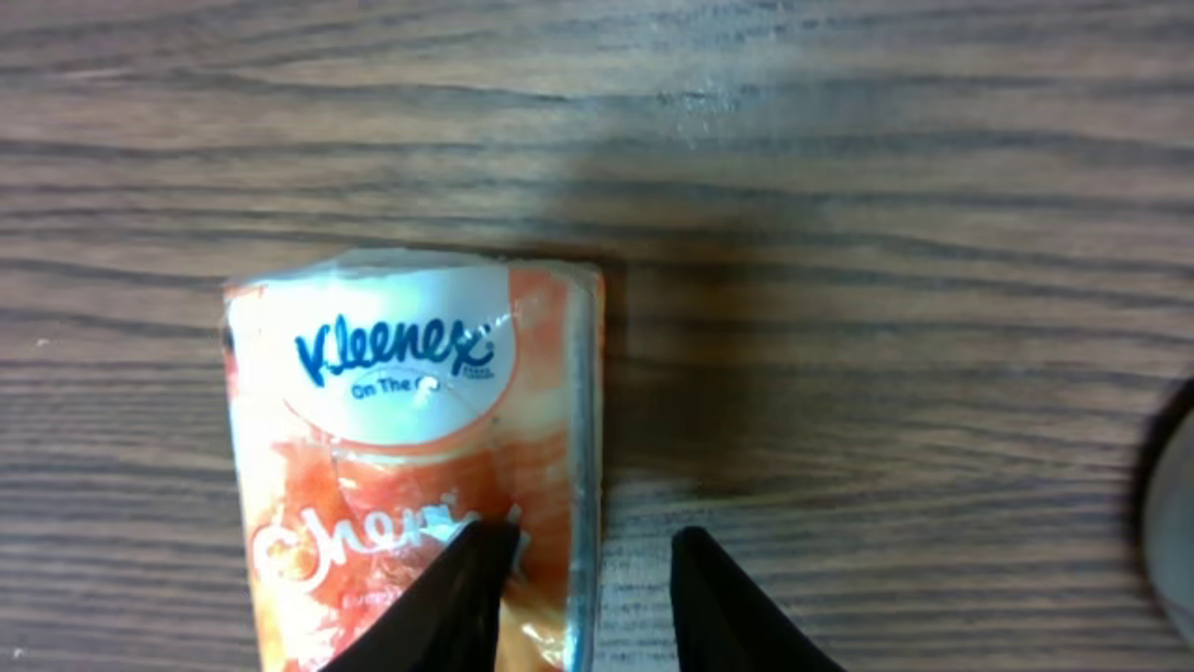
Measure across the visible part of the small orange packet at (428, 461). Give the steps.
True span ~ 5.5 cm
Edge pixels: (236, 461), (599, 461)
Span in pixels = 599 - 236 = 363 px
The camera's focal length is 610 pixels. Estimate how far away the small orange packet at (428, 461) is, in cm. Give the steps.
Depth = focal length * true span / span in pixels = 610 * 5.5 / 363 = 9.2 cm
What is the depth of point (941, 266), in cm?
9.8
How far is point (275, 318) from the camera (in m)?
0.086
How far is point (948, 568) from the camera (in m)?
0.108
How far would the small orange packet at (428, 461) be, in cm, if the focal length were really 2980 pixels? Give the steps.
Depth = focal length * true span / span in pixels = 2980 * 5.5 / 363 = 45.2 cm
